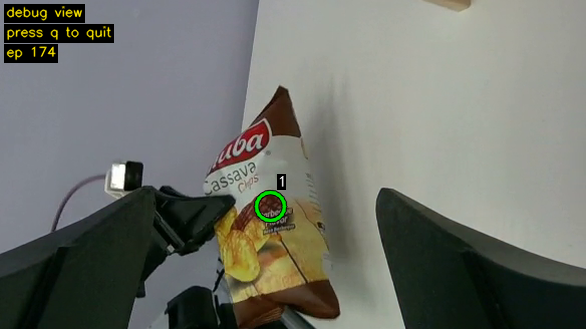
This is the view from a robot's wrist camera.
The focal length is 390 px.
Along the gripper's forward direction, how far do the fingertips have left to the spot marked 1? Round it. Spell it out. Six inches.
